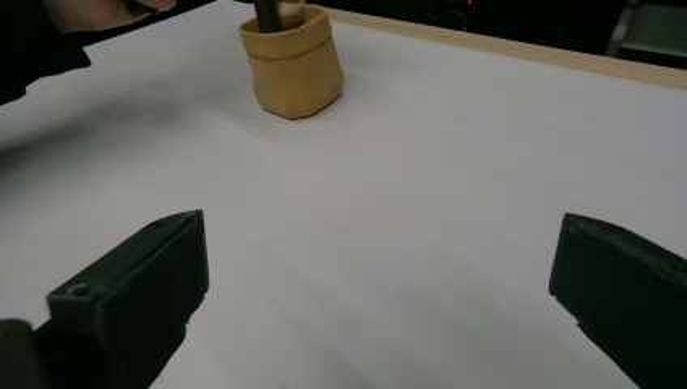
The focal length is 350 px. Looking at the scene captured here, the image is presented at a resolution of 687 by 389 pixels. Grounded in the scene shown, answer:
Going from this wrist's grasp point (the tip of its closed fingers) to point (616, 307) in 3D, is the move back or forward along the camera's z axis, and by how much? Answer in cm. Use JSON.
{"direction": "back", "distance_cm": 4.2}

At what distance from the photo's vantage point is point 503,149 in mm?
258

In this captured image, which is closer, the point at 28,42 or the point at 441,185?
the point at 441,185

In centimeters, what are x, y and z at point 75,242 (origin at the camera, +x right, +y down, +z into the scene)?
(-18.3, 3.3, 24.0)

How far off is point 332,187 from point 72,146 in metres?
0.266

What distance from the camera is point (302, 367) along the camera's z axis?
0.538 feet

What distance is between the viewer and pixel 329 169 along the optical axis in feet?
0.869

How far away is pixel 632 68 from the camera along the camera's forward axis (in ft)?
1.128

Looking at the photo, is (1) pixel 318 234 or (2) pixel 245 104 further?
(2) pixel 245 104

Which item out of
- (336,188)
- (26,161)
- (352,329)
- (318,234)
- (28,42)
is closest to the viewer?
(352,329)

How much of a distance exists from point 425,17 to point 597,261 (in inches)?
57.81

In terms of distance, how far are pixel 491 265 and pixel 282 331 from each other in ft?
0.381

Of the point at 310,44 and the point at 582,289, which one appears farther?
the point at 310,44

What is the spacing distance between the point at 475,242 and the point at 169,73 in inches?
16.09

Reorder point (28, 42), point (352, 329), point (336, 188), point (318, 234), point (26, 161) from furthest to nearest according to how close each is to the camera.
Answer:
point (26, 161) > point (28, 42) > point (336, 188) > point (318, 234) > point (352, 329)

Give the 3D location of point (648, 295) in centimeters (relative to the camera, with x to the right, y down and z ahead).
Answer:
(5.6, 1.9, 6.4)

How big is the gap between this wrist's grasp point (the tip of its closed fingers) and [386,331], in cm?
8.5

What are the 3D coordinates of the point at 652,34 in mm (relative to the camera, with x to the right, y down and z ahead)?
(1089, -562, 1235)

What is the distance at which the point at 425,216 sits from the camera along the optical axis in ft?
0.726

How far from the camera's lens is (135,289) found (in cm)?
6.0

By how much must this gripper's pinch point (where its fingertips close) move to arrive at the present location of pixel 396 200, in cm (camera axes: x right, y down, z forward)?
(2.6, -0.3, 12.2)

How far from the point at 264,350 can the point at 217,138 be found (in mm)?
203

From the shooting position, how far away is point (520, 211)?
8.43 inches

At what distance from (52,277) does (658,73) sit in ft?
1.676

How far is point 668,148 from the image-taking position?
240 millimetres

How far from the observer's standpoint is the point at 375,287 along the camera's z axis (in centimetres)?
18.9

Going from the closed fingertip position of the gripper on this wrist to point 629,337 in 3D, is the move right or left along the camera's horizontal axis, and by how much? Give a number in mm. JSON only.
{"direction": "right", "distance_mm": 47}
